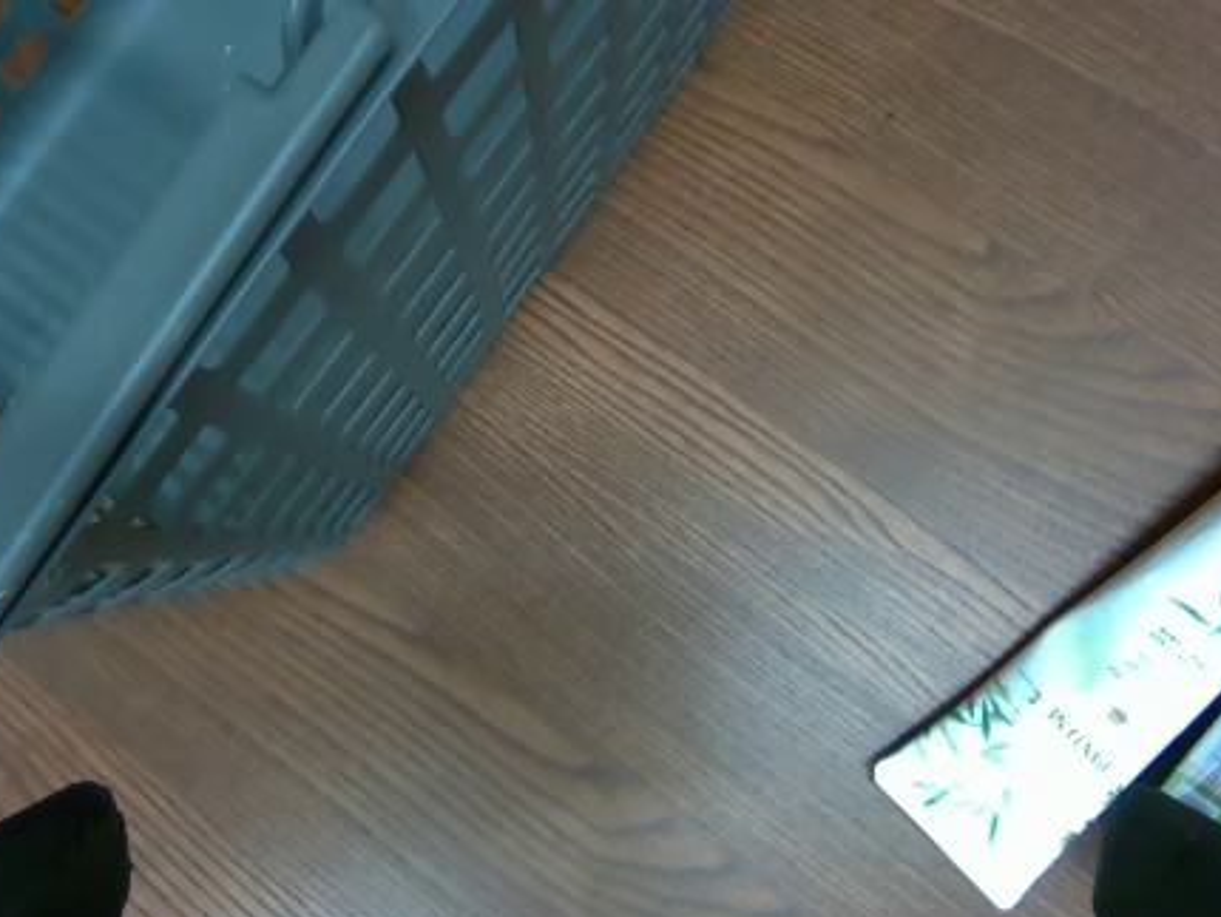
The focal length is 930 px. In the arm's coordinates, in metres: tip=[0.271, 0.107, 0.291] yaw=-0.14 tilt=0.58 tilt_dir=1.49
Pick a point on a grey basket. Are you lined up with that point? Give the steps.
Grey basket: pixel (288, 160)
Going straight down, the gripper lands at: (616, 679)
Gap right in the image ≈ -0.048 m
Gap up in the image ≈ 0.090 m
Image right, in the arm's axes = (cos(yaw), sin(yaw)) = (cos(-0.14), sin(-0.14)) = (0.990, -0.140)
Image up, in the arm's axes = (-sin(yaw), cos(yaw)) = (0.140, 0.990)
Move = gap right * image right + gap up * image up = -0.048 * (0.990, -0.140) + 0.090 * (0.140, 0.990) = (-0.035, 0.096) m
Goal = tip + move = (0.271, 0.107) + (-0.035, 0.096) = (0.236, 0.203) m
Distance to move = sqrt((-0.035)^2 + 0.096^2) = 0.102 m
Lined up (within 0.02 m)? 0.102 >= 0.02, so no
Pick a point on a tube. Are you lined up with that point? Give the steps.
Tube: pixel (1012, 770)
Going straight down, the gripper lands at: (616, 679)
Gap right in the image ≈ 0.155 m
Gap up in the image ≈ -0.032 m
Image right, in the arm's axes = (cos(yaw), sin(yaw)) = (cos(-0.14), sin(-0.14)) = (0.990, -0.140)
Image up, in the arm's axes = (-sin(yaw), cos(yaw)) = (0.140, 0.990)
Move = gap right * image right + gap up * image up = 0.155 * (0.990, -0.140) + (-0.032) * (0.140, 0.990) = (0.149, -0.053) m
Goal = tip + move = (0.271, 0.107) + (0.149, -0.053) = (0.420, 0.054) m
Distance to move = sqrt(0.149^2 + (-0.053)^2) = 0.158 m
Lined up (within 0.02 m)? 0.158 >= 0.02, so no
